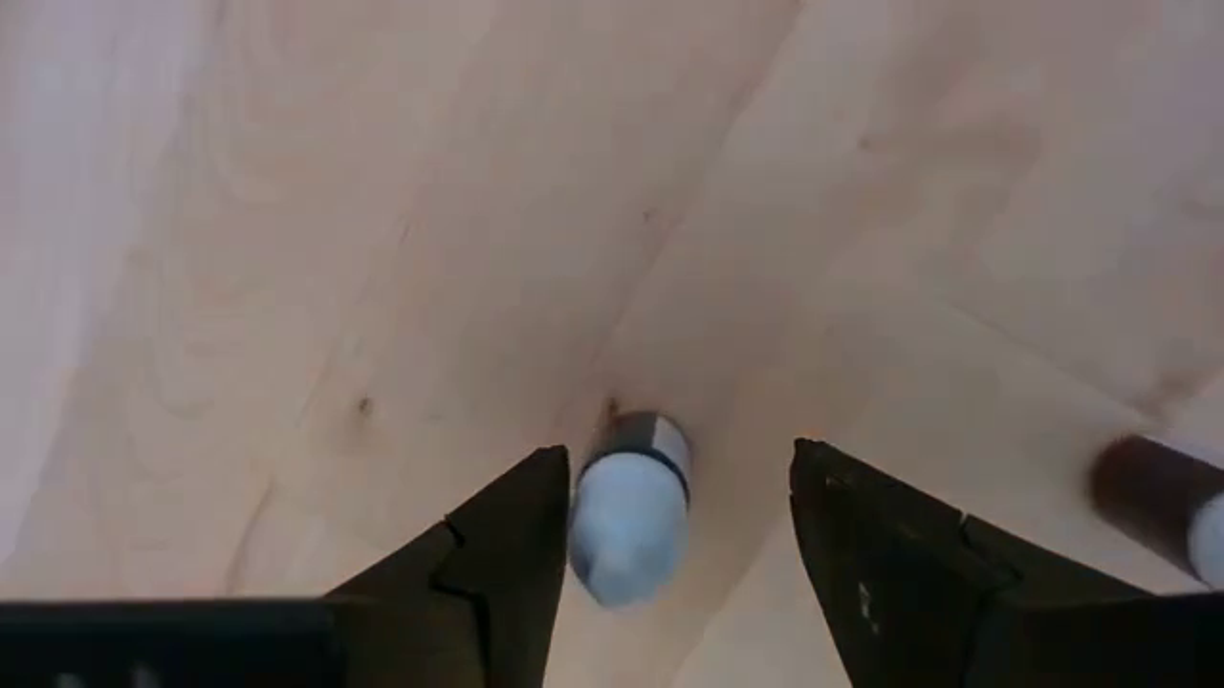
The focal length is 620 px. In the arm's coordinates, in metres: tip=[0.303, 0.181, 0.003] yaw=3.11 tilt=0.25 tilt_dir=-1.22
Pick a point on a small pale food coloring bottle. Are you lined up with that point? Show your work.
Small pale food coloring bottle: pixel (628, 515)
Going straight down, the gripper lands at: (674, 457)
Error right in the image ≈ -0.007 m
Error up in the image ≈ -0.001 m
Image right, in the arm's axes = (cos(yaw), sin(yaw)) = (cos(3.11), sin(3.11)) = (-1.000, 0.032)
Image up, in the arm's axes = (-sin(yaw), cos(yaw)) = (-0.032, -1.000)
Move = error right × image right + error up × image up = -0.007 × (-1.000, 0.032) + (-0.001) × (-0.032, -1.000) = (0.007, 0.001) m
New position = tip + move = (0.303, 0.181) + (0.007, 0.001) = (0.310, 0.182) m
Distance to move = √(0.007² + 0.001²) = 0.007 m
Lined up (within 0.02 m)? 0.007 < 0.02, so yes
